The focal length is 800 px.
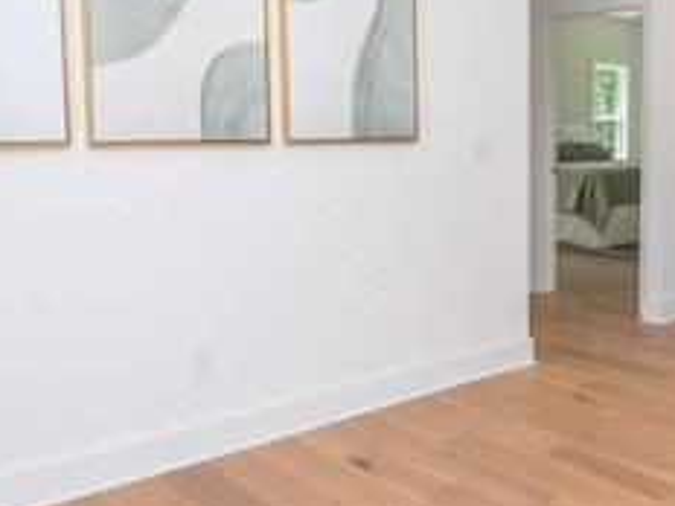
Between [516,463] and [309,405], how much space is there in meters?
0.94

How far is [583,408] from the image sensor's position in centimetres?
357

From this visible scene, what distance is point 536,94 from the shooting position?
574cm

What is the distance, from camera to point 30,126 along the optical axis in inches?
117

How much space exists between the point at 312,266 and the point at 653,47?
8.95 ft

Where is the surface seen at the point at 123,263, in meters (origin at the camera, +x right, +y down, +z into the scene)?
(-0.70, 0.02, 3.19)

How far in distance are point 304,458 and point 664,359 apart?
206 cm

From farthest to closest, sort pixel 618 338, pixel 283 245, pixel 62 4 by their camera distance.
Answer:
1. pixel 618 338
2. pixel 283 245
3. pixel 62 4

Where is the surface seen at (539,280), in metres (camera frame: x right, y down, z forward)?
(1.55, 0.22, 6.05)

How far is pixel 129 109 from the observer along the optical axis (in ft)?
10.2

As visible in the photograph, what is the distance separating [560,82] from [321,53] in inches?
270

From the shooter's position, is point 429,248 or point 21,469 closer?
point 21,469

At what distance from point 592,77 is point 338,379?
294 inches

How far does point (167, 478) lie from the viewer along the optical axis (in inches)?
129

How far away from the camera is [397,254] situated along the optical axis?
148 inches

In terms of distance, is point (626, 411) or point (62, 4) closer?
point (62, 4)

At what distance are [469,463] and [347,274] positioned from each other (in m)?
0.98

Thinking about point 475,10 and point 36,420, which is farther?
point 475,10

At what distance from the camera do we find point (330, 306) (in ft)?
11.9

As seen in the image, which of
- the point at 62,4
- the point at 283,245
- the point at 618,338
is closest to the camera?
the point at 62,4

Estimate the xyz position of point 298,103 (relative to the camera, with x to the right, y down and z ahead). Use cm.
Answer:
(-13, -61, 339)

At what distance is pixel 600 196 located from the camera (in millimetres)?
7369

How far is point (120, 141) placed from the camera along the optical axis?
3.10 metres
